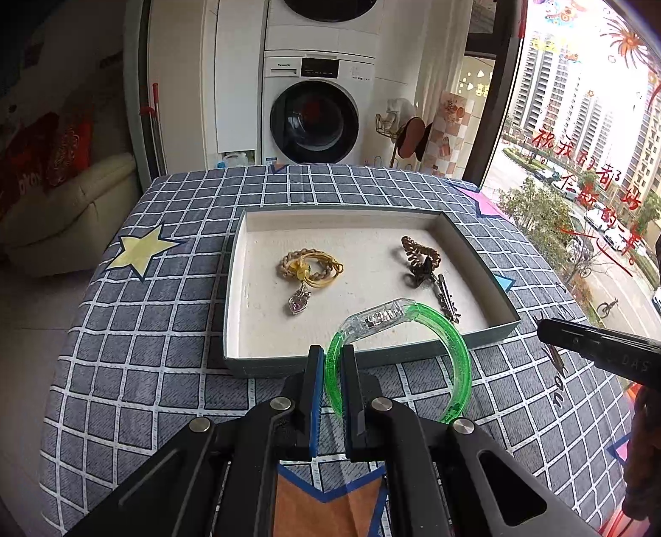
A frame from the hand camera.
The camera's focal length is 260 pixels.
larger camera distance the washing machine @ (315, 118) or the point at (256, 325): The washing machine @ (315, 118).
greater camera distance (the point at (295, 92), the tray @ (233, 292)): The point at (295, 92).
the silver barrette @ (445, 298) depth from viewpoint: 0.27 m.
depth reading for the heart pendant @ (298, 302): 0.25 m.
